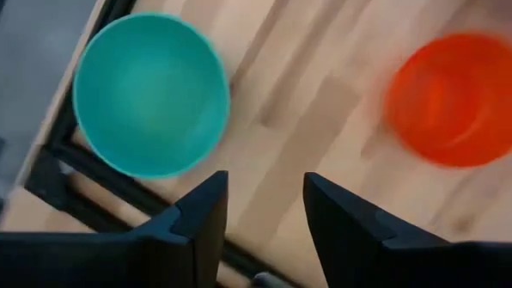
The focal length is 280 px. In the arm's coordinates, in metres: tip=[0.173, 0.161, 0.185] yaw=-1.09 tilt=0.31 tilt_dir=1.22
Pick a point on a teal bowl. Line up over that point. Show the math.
Teal bowl: at (149, 94)
Going straight down, the gripper lands at: (288, 132)
Error right in the picture ~ -0.155 m
Error up in the picture ~ 0.041 m
Picture right, in the arm's axes = (cos(yaw), sin(yaw)) = (cos(-1.09), sin(-1.09)) = (0.462, -0.887)
Picture up, in the arm's axes = (-sin(yaw), cos(yaw)) = (0.887, 0.462)
Move = error right * picture right + error up * picture up = -0.155 * (0.462, -0.887) + 0.041 * (0.887, 0.462) = (-0.035, 0.156) m
New position = tip + move = (0.173, 0.161) + (-0.035, 0.156) = (0.138, 0.317) m
Length of the move = sqrt((-0.035)**2 + 0.156**2) = 0.160 m
Already lined up (within 0.02 m)? 0.160 >= 0.02, so no
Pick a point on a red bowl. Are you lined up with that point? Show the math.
Red bowl: at (448, 99)
Going straight down, the gripper lands at: (288, 132)
Error right in the picture ~ 0.153 m
Error up in the picture ~ 0.034 m
Picture right, in the arm's axes = (cos(yaw), sin(yaw)) = (cos(-1.09), sin(-1.09)) = (0.462, -0.887)
Picture up, in the arm's axes = (-sin(yaw), cos(yaw)) = (0.887, 0.462)
Move = error right * picture right + error up * picture up = 0.153 * (0.462, -0.887) + 0.034 * (0.887, 0.462) = (0.101, -0.120) m
New position = tip + move = (0.173, 0.161) + (0.101, -0.120) = (0.274, 0.041) m
Length of the move = sqrt(0.101**2 + (-0.120)**2) = 0.157 m
Lined up (within 0.02 m)? 0.157 >= 0.02, so no
